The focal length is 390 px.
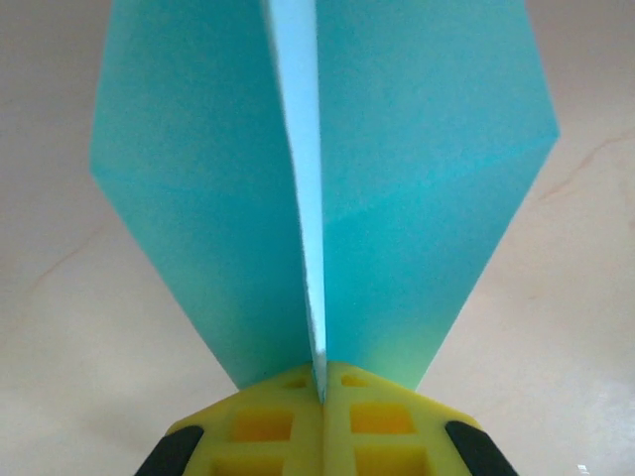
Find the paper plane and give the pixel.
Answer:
[417,198]

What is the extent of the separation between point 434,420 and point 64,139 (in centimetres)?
12.0

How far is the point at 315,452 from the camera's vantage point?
0.06 m

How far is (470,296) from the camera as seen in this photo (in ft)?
0.47

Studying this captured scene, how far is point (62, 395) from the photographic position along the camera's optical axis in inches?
4.79

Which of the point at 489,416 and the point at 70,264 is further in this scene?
the point at 489,416

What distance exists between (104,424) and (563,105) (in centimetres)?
19.2

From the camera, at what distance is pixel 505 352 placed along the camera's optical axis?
0.15 m

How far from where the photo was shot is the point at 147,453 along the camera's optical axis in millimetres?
129

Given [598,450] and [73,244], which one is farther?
[598,450]

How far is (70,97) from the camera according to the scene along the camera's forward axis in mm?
112

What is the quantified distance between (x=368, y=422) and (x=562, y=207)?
4.69 inches

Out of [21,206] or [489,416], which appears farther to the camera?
[489,416]

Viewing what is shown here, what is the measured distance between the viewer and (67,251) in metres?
0.12

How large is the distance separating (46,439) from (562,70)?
0.702ft

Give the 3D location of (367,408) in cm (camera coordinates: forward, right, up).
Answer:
(7.1, 0.9, -3.1)

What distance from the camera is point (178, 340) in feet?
0.41

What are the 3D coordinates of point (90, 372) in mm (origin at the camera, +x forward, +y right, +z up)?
(122, -72, -43)
